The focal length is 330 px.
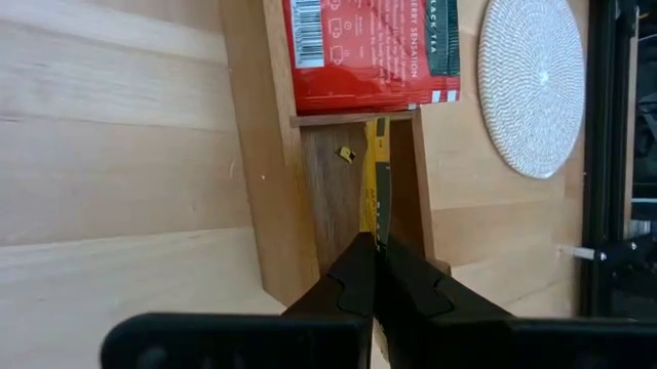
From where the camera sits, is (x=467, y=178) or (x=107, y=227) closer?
(x=107, y=227)

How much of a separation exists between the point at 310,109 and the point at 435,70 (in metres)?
0.06

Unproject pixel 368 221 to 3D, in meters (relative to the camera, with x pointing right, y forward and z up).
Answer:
(0.011, 0.100, -0.010)

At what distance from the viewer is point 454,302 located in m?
0.06

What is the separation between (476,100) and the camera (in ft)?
0.91

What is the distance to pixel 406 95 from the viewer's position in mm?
149

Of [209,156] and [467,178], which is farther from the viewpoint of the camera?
[467,178]

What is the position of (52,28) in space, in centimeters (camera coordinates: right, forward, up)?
(-10.4, 12.3, 6.0)

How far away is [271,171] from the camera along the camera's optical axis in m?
0.14

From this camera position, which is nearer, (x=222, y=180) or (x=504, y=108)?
(x=222, y=180)

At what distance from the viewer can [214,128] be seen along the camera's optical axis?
0.16m

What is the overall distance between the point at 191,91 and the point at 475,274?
0.26 m

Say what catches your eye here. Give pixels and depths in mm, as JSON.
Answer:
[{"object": "round pale woven mat", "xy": [532, 83], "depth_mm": 311}, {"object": "yellow tea sachet", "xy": [377, 185], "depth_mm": 88}]

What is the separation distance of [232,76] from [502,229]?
0.27 metres

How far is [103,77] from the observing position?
0.13 meters

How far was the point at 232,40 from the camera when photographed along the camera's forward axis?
15.4 cm

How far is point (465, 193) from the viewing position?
0.890ft

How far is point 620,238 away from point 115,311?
538 millimetres
